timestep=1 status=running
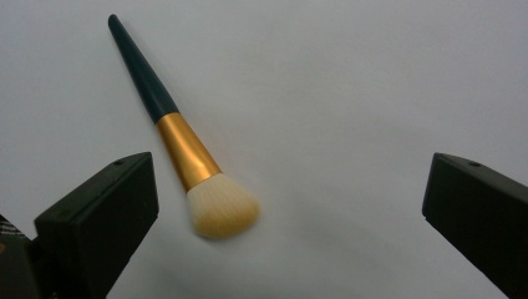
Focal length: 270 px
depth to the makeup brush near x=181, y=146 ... 15 cm
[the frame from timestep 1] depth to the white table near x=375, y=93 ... 17 cm
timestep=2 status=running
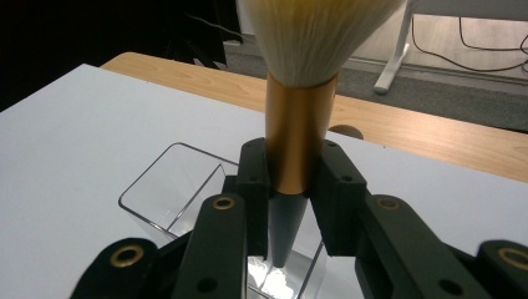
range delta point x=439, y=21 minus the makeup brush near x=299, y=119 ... 180 cm
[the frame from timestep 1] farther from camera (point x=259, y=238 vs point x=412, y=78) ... Point x=412, y=78
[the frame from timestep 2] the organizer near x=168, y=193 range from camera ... 21 cm
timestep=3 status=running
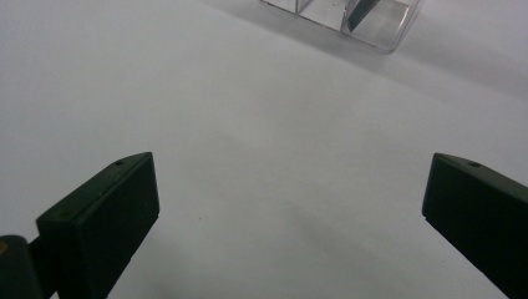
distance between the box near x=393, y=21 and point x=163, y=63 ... 19 cm
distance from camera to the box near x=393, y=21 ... 21 cm
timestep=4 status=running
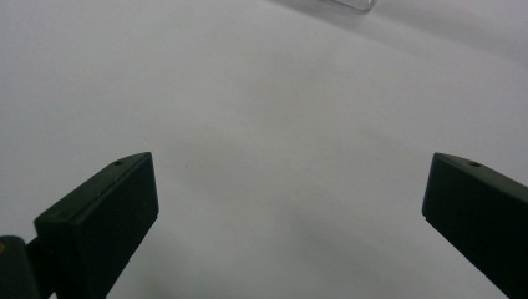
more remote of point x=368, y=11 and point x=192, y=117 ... Point x=368, y=11
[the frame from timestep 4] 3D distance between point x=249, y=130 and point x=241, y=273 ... 9 cm
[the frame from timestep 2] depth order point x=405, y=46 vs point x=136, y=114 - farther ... Point x=405, y=46
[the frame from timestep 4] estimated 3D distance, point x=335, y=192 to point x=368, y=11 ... 15 cm
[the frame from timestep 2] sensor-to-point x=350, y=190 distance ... 7 cm
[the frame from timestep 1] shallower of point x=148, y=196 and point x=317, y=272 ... Point x=148, y=196
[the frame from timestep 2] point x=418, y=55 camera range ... 163 cm
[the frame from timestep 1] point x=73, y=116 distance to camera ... 18 cm
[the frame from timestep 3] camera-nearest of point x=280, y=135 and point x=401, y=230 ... Point x=401, y=230
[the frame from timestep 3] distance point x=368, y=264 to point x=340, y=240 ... 2 cm
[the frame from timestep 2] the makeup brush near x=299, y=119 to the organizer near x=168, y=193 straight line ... 16 cm
